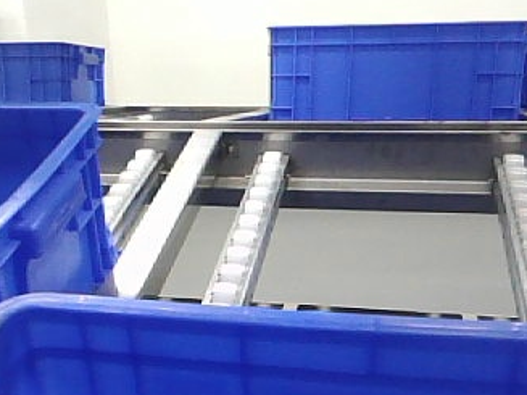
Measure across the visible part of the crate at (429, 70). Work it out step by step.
True size ≈ 37.2 cm
Opposite edges: (273, 70), (522, 70)
Apparent size = 522 − 273 = 249 px
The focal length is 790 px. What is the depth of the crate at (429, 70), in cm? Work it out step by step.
Distance = focal length × true size ÷ apparent size = 790 × 37.2 ÷ 249 = 118.0 cm
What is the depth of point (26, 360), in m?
0.447
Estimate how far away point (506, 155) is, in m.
0.936
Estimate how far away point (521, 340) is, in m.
0.381
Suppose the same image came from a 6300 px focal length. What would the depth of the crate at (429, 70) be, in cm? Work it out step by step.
Distance = focal length × true size ÷ apparent size = 6300 × 37.2 ÷ 249 = 941.2 cm
